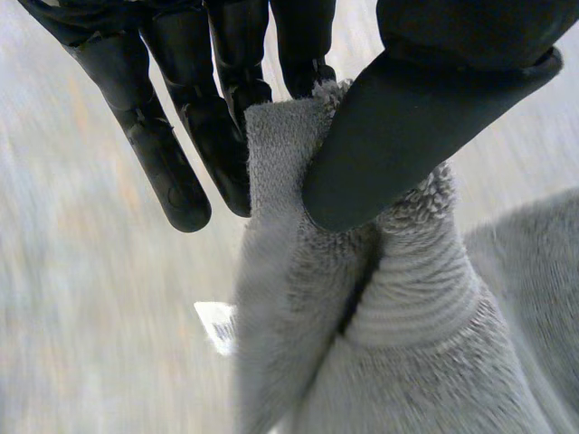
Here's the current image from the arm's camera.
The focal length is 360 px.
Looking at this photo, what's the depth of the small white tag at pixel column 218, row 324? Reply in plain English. The small white tag at pixel column 218, row 324 lies at roughly 0.566m from the camera.
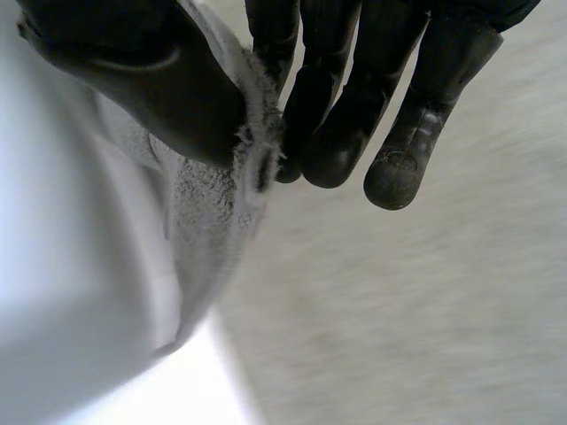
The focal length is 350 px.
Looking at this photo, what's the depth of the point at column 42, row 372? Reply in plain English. The point at column 42, row 372 lies at roughly 0.337m from the camera.
